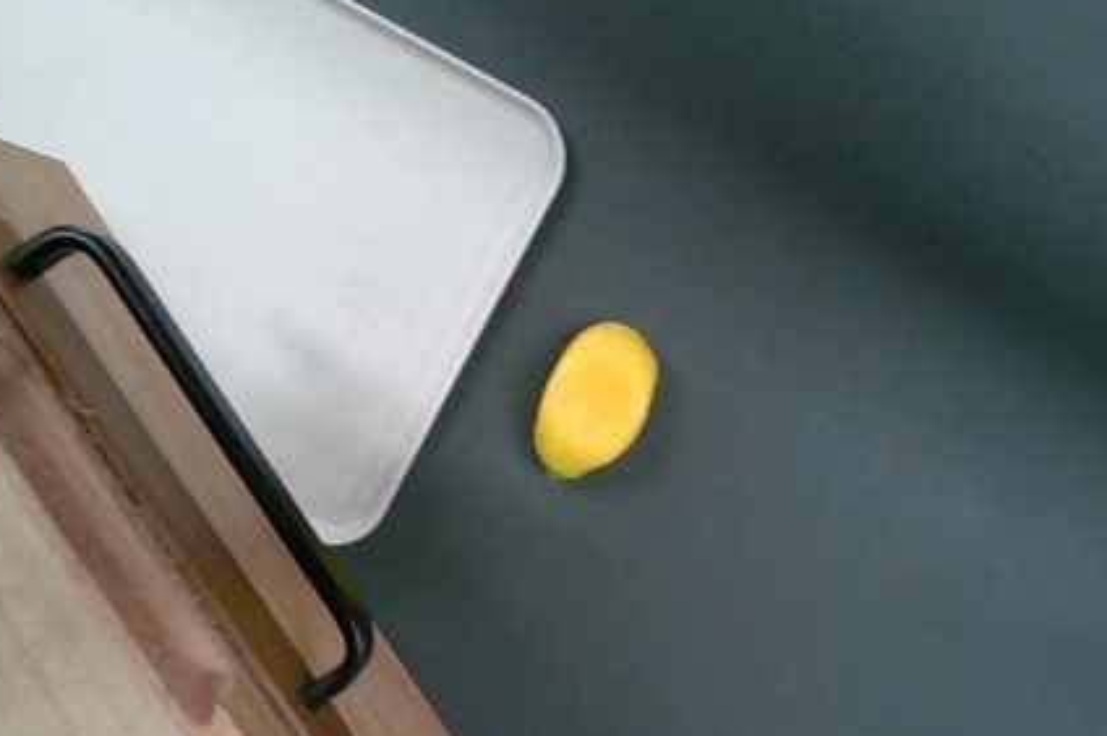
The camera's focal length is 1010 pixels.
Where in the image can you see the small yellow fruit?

(596, 403)

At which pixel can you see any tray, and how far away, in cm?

(270, 191), 55.2 cm

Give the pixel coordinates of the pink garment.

I can't tell, because I don't see any pink garment.

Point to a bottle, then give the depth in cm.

I don't see any bottle in this image.

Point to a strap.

This image doesn't seem to have a strap in it.

